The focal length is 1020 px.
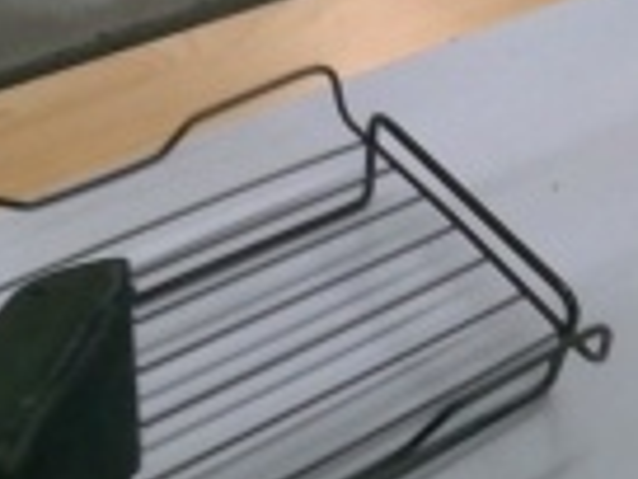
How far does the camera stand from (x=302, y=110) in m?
0.438

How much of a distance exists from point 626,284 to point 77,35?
1297 mm

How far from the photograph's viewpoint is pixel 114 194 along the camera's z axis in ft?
1.313

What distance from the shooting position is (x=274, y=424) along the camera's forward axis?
0.325m

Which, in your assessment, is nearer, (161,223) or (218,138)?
(161,223)

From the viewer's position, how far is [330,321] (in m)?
0.355

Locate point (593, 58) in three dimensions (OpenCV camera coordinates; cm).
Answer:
(12.6, -8.3, 46.7)

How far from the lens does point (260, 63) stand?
494 mm

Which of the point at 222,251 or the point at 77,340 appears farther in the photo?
the point at 222,251

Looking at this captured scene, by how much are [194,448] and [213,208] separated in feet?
0.357

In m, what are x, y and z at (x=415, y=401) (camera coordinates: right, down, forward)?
(0.031, 0.053, 0.331)

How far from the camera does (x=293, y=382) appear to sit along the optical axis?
33.7 centimetres

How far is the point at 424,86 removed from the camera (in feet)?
1.476

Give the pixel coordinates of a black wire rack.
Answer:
(279,340)

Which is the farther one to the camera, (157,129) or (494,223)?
(157,129)

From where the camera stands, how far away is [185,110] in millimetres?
468

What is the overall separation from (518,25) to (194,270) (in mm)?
213

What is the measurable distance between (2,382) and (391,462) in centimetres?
24.9
